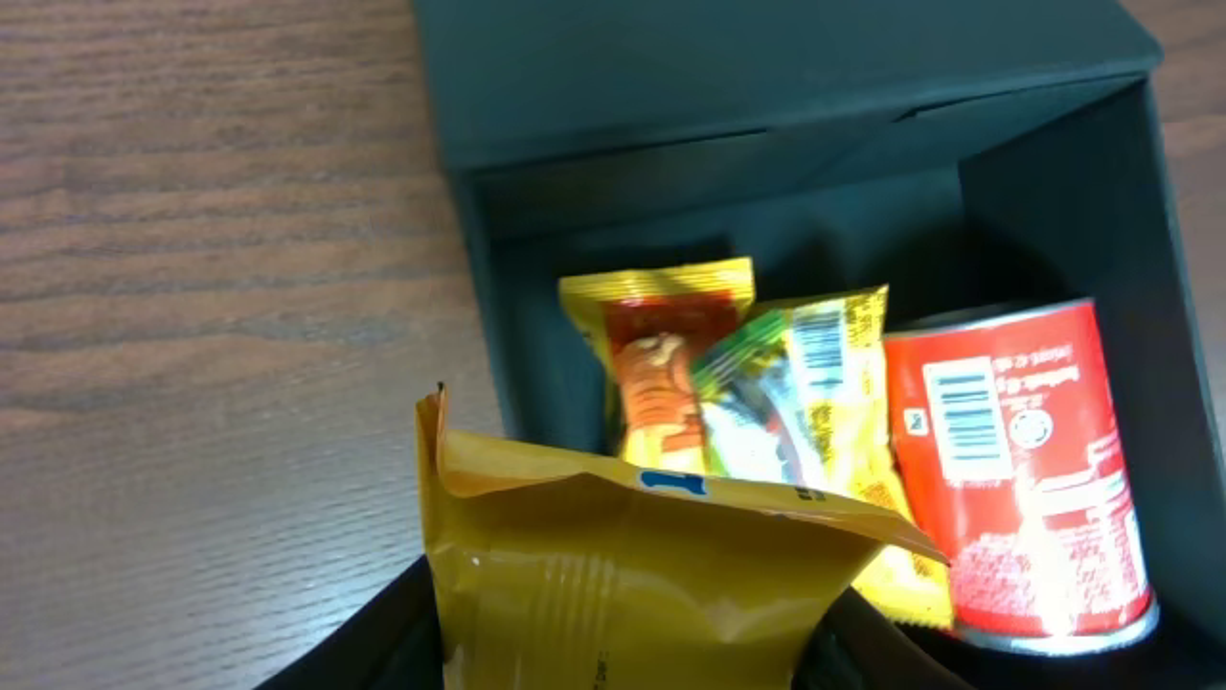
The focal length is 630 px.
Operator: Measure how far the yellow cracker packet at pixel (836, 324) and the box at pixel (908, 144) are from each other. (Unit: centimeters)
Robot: About 6.1 cm.
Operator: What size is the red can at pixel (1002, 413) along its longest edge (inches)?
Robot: It measures roughly 3.9 in.
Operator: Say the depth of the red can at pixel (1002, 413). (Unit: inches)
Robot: Its depth is about 7.1 in.
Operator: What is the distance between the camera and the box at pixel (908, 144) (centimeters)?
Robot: I'd say 19.4 cm.
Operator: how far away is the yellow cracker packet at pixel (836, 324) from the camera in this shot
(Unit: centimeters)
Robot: It's roughly 19.5 cm from the lens.
